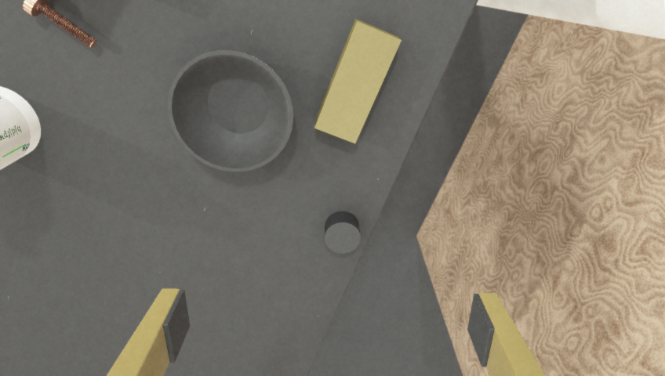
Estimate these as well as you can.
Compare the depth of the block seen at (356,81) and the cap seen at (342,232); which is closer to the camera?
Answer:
block
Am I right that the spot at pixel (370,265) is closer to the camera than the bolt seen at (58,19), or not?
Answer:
nope
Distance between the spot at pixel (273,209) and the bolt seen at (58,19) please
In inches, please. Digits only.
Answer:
8.9
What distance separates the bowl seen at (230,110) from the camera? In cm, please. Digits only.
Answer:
37.5
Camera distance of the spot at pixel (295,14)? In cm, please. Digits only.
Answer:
34.8
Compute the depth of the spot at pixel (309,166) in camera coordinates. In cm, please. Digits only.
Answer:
40.1
